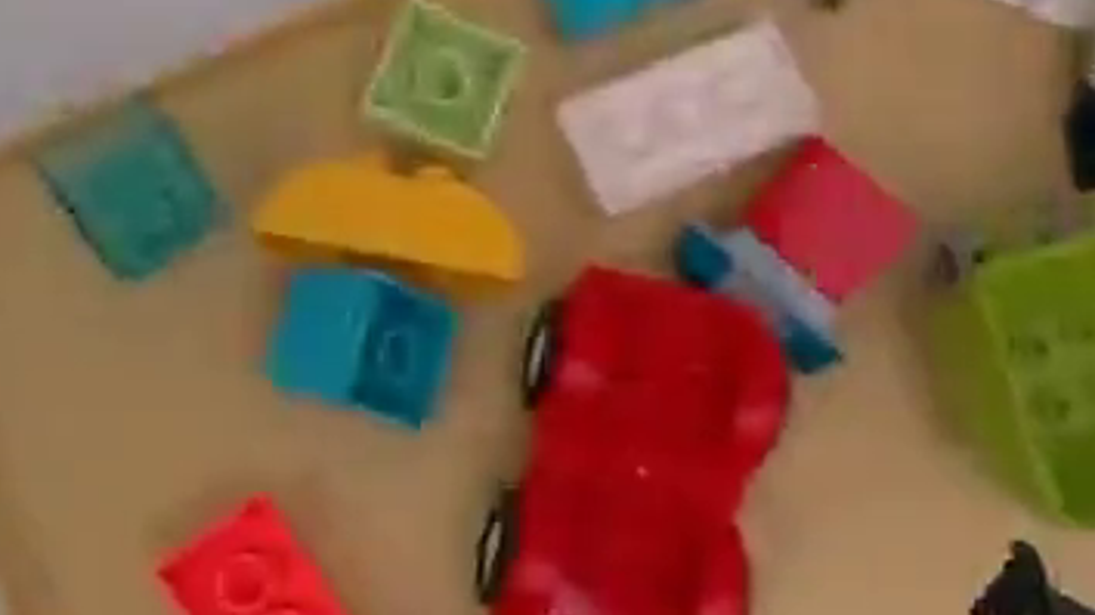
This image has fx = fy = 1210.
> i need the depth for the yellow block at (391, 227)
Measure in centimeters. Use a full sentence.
From where the picture was taken, the yellow block at (391, 227) is about 28.6 cm away.
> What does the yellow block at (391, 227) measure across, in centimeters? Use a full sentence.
A grasp on the yellow block at (391, 227) requires a jaw opening of about 2.3 cm.
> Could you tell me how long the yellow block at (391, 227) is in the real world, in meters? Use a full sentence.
The estimated length of the yellow block at (391, 227) is 0.062 m.
